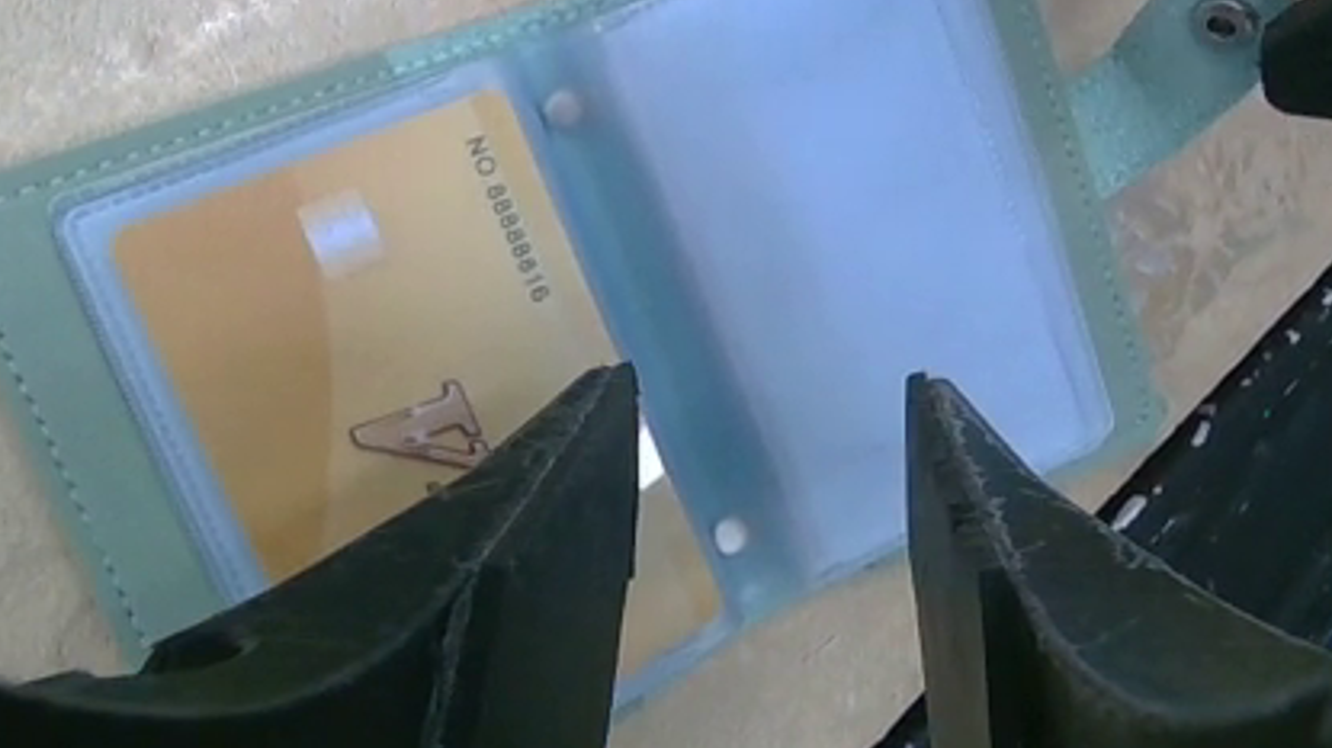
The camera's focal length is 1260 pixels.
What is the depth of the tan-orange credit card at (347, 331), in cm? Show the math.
Physical size ≈ 5.3 cm
Edge pixels: (185, 410), (563, 227)
Apparent size = sqrt((563 - 185)^2 + (410 - 227)^2) = 420 px
Depth = focal length * physical size / apparent size = 1260 * 5.3 / 420 = 15.9 cm
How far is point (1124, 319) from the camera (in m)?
0.243
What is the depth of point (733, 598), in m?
0.195
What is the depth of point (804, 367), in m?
0.199
